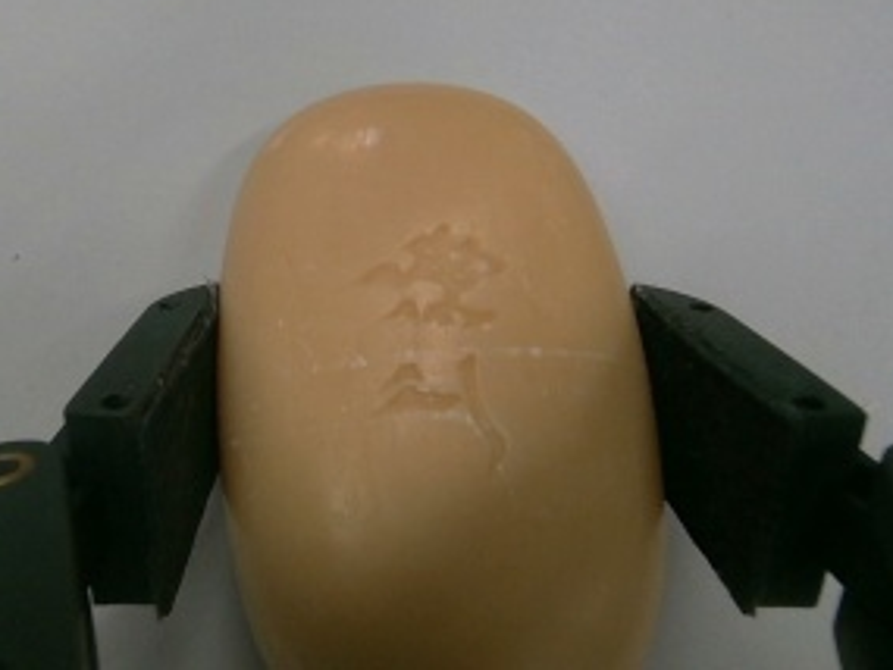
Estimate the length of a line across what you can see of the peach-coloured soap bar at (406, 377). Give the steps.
Physical span ≈ 5.2 cm
Opposite edges: (220, 377), (643, 377)
Span in pixels = 643 − 220 = 423 px
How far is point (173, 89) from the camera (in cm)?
12.7
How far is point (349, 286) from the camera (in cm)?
7.9
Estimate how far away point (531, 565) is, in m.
0.069
